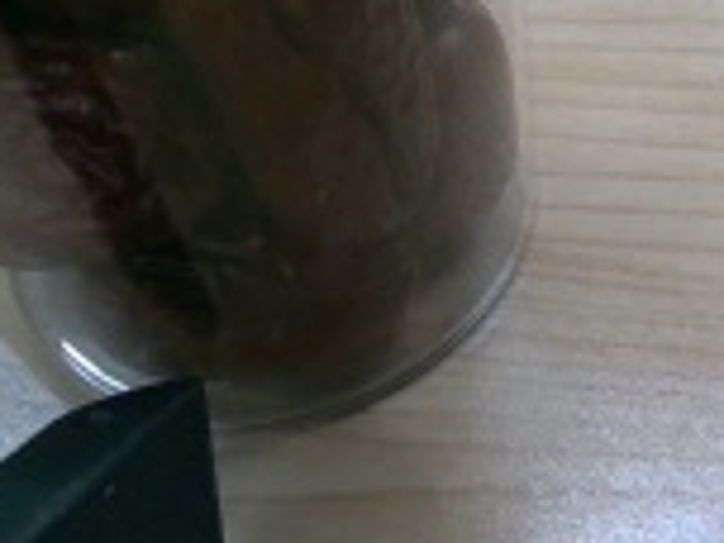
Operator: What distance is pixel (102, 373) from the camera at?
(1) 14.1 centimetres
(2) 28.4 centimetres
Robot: 1
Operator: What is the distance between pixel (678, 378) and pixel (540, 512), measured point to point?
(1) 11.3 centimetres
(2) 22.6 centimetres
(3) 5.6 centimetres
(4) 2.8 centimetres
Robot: 4
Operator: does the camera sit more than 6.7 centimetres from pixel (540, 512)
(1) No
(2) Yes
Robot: 2
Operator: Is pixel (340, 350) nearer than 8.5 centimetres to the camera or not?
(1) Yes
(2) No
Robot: 2
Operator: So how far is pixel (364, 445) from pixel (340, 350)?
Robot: 1.6 centimetres
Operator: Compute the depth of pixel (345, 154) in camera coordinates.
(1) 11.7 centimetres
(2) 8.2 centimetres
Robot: 1
